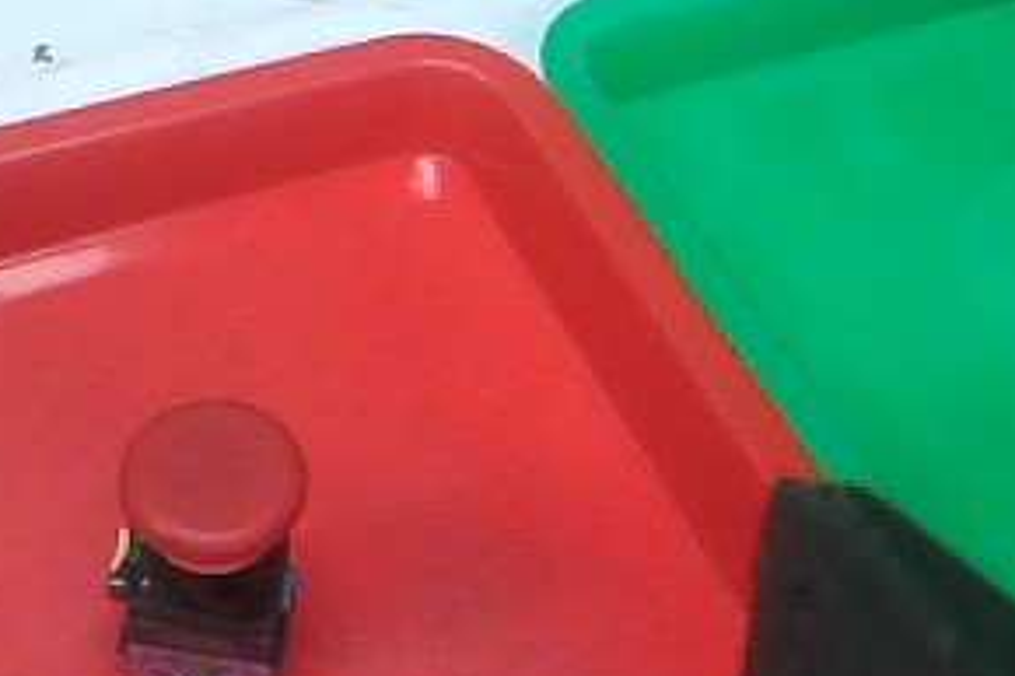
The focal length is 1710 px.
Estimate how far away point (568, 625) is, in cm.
41.7
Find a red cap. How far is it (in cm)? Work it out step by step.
Location: (208, 471)
Edges: (150, 420), (274, 544)
Span in pixels = √((274 − 150)² + (544 − 420)²) = 175 px
Real span ≈ 3.7 cm
Depth = focal length × real span ÷ span in pixels = 1710 × 3.7 ÷ 175 = 36.2 cm
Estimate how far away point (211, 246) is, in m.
0.489
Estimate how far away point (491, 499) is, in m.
0.440
